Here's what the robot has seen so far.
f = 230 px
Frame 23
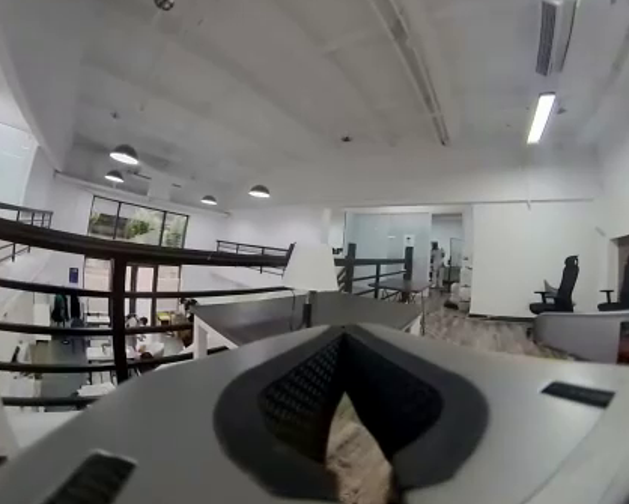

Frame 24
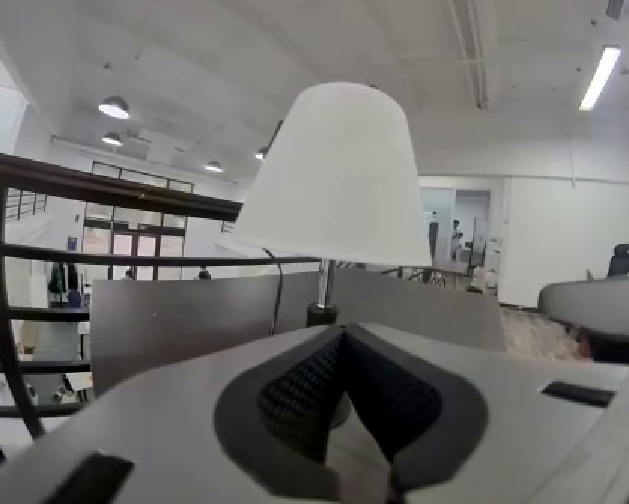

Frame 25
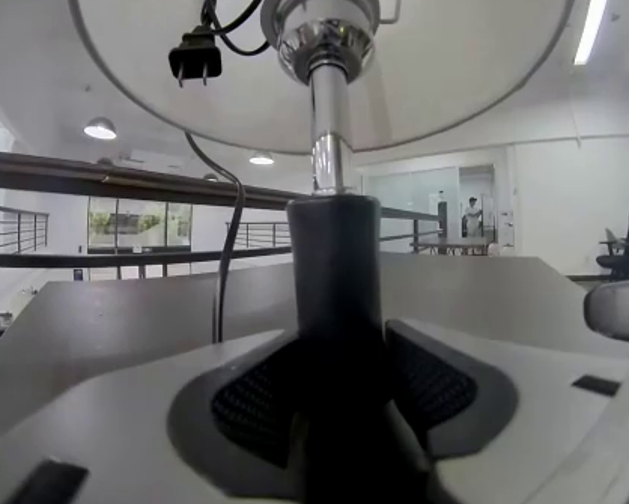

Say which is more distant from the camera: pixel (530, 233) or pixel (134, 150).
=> Measured from the camera, the farther of pixel (530, 233) and pixel (134, 150) is pixel (134, 150).
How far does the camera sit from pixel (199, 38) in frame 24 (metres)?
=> Pixel (199, 38) in frame 24 has a depth from the camera of 2.37 m.
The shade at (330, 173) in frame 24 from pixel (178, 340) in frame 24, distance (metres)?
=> Going straight from the shade at (330, 173) in frame 24 to pixel (178, 340) in frame 24 covers 0.38 m.
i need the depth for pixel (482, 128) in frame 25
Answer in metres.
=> Seen from the camera, pixel (482, 128) in frame 25 lies at a depth of 2.74 m.
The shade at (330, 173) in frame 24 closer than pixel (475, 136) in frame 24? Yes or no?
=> yes
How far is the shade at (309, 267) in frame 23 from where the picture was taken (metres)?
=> The distance between the lens and the shade at (309, 267) in frame 23 is 0.80 m.
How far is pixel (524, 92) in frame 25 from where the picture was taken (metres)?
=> The depth of pixel (524, 92) in frame 25 is 2.16 m.
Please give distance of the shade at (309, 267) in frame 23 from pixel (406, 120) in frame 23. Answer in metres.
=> The actual distance between the shade at (309, 267) in frame 23 and pixel (406, 120) in frame 23 is close to 4.21 m.
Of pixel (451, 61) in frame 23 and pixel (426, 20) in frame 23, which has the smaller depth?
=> Of pixel (426, 20) in frame 23 and pixel (451, 61) in frame 23, the one nearer the lens is pixel (426, 20) in frame 23.
